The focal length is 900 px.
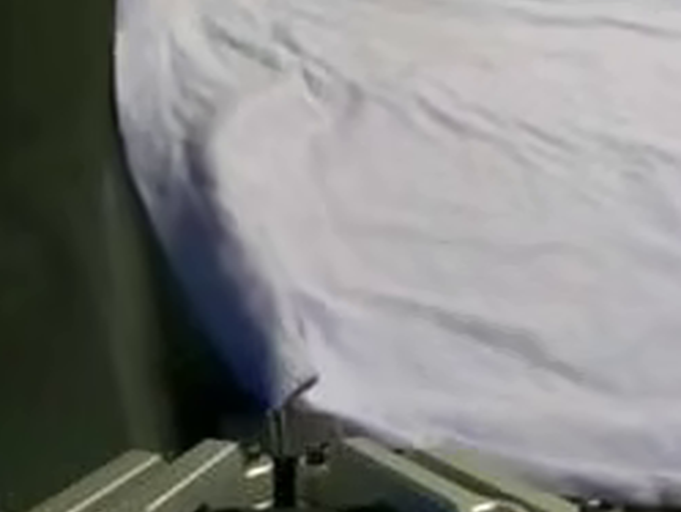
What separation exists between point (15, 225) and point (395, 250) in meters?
0.13

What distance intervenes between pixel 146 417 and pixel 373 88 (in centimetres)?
19.8

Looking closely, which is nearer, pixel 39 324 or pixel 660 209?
pixel 39 324

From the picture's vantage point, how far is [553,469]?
10.92 inches

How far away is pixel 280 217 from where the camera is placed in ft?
0.99

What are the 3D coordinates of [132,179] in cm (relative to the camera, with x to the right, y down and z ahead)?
(-7.2, -2.6, 30.2)

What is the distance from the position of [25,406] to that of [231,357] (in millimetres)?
61

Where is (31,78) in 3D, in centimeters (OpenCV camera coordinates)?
(-11.7, -6.7, 32.7)

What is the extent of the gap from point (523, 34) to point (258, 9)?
14.5 centimetres

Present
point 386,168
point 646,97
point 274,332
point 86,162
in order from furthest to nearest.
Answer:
point 646,97 > point 386,168 > point 86,162 > point 274,332

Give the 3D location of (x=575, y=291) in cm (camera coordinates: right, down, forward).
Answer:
(8.0, 1.2, 32.2)

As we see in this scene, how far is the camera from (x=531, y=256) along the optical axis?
0.33m

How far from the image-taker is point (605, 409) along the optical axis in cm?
28.2

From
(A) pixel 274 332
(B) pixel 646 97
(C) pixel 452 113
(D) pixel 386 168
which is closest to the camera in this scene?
(A) pixel 274 332

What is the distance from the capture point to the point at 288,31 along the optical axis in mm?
404

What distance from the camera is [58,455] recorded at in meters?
0.22

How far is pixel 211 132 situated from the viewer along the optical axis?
0.32 metres

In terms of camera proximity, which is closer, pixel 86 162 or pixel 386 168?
pixel 86 162

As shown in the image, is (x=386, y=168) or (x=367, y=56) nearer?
(x=386, y=168)

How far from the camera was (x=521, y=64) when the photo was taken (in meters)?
0.44

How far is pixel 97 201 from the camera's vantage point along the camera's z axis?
0.29m

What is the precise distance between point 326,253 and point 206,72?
0.11m

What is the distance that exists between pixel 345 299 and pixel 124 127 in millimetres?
105
